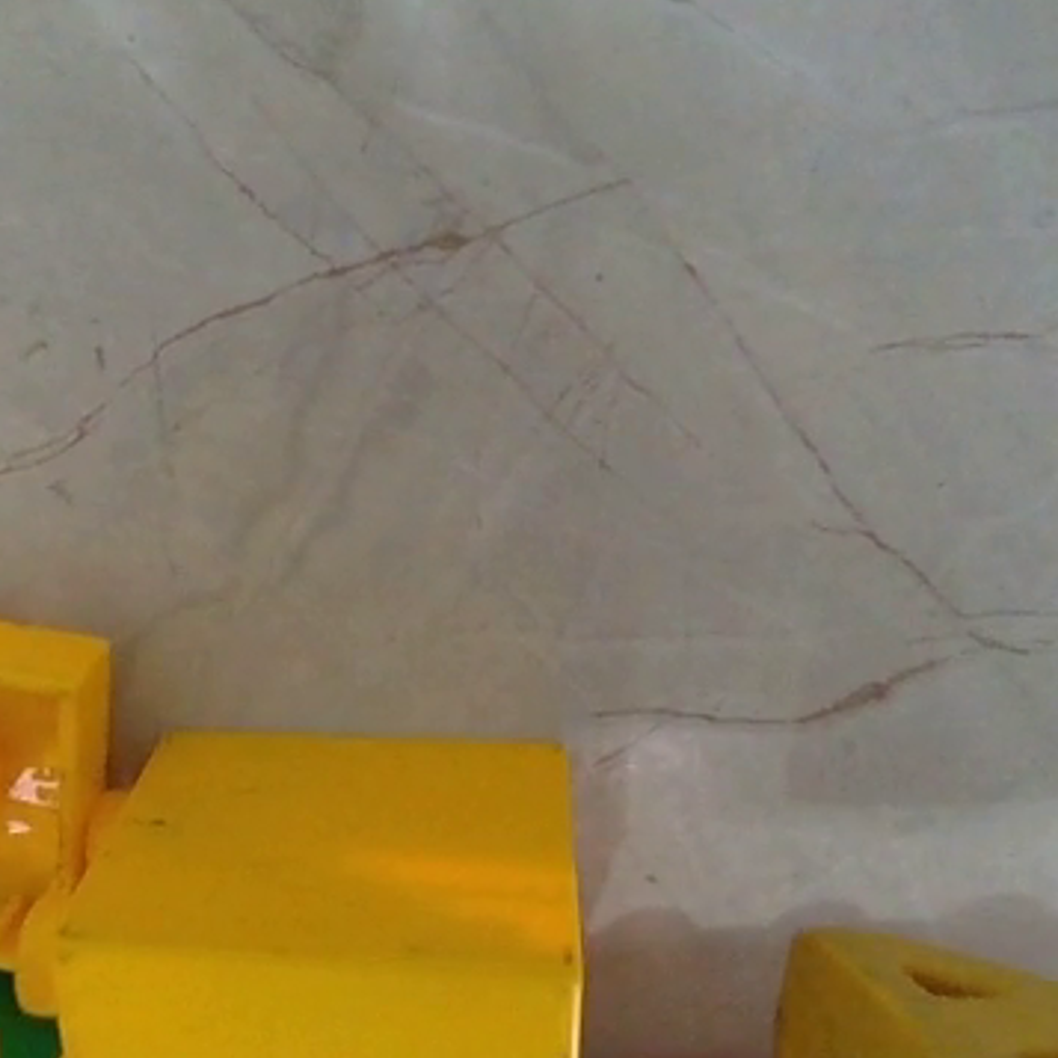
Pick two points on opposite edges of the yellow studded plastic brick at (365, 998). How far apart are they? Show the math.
True size ≈ 3.8 cm
Opposite edges: (54, 998), (579, 998)
Size in the image = 579 − 54 = 525 px
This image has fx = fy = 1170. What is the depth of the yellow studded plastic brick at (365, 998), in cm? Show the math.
Distance from the camera = focal length × true size / size in the image = 1170 × 3.8 / 525 = 8.5 cm
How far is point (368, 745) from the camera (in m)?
0.109
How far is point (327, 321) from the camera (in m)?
0.097
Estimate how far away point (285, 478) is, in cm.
10.2
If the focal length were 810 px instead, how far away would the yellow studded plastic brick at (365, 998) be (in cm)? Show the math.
Distance from the camera = focal length × true size / size in the image = 810 × 3.8 / 525 = 5.9 cm
